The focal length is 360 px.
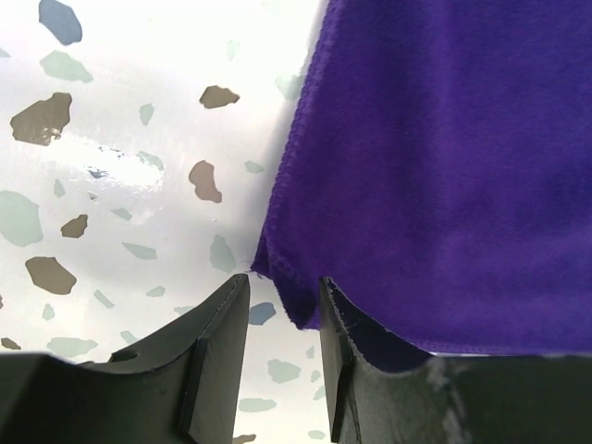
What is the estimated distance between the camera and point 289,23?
14.3cm

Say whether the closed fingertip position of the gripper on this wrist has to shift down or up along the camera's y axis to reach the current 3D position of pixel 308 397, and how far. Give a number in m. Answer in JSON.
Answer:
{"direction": "down", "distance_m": 0.075}

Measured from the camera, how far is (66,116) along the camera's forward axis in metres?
0.14

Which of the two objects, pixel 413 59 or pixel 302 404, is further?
pixel 302 404

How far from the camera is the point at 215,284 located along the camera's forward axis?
0.571 ft

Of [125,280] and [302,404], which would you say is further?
[302,404]

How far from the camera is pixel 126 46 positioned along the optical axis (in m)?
0.14

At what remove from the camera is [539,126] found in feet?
0.57

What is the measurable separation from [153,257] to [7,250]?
5.8 centimetres

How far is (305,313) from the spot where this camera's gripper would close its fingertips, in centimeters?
3.9

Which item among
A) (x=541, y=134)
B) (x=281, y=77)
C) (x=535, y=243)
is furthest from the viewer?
(x=535, y=243)

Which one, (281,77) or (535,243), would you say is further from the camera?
(535,243)

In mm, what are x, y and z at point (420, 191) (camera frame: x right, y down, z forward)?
(57, -16, 174)

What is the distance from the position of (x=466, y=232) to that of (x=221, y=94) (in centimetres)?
13.7

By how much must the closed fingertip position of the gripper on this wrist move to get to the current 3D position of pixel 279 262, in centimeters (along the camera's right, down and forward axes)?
(-0.2, -0.7, 1.9)

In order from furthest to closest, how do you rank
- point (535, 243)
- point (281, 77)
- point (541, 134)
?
1. point (535, 243)
2. point (541, 134)
3. point (281, 77)

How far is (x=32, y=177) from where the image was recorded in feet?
0.47

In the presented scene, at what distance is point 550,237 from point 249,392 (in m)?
0.19

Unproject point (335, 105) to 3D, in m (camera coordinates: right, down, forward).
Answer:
(0.014, -0.051, 0.154)

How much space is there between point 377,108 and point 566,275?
15.4 cm

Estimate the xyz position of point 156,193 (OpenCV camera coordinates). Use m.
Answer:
(-0.063, -0.013, 0.155)

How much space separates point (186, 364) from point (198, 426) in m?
0.02

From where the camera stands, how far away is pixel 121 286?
0.17 meters

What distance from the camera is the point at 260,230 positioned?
16.9cm

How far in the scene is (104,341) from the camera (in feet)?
0.57

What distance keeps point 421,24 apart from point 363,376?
5.84 inches

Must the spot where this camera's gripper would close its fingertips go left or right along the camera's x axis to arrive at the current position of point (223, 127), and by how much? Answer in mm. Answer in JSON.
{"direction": "left", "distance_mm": 25}
